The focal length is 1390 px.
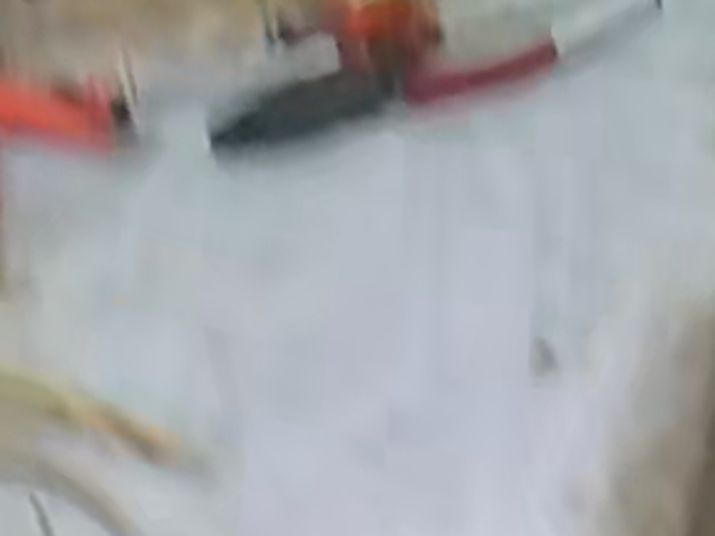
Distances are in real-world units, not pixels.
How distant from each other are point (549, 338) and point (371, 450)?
0.076 meters

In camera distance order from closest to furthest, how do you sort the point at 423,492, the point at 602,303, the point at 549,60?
the point at 423,492, the point at 602,303, the point at 549,60

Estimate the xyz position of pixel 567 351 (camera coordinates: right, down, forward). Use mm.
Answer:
(68, 27, 459)

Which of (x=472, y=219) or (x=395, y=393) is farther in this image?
(x=472, y=219)

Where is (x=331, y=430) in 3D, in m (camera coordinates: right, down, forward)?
(-0.008, 0.050, 0.431)

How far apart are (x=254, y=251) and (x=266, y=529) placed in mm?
101

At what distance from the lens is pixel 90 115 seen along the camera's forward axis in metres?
0.486

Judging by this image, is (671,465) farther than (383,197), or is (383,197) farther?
(383,197)

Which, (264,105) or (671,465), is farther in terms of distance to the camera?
(264,105)

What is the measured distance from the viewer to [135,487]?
41.4 centimetres

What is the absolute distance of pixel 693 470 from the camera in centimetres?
42.8

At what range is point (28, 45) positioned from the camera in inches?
22.42

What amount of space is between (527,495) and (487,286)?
0.080 m

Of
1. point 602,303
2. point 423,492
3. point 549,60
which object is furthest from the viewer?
point 549,60

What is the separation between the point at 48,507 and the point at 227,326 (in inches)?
3.23

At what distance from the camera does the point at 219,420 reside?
429mm

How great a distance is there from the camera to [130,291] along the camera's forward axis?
1.506 feet

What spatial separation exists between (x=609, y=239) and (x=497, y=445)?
0.329ft

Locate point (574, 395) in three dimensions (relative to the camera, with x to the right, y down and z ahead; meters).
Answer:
(0.069, 0.041, 0.446)

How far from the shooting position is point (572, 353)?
45.9 cm

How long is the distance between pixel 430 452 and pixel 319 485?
0.036 m

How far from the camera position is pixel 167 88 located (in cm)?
53.5

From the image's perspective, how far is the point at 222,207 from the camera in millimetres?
479
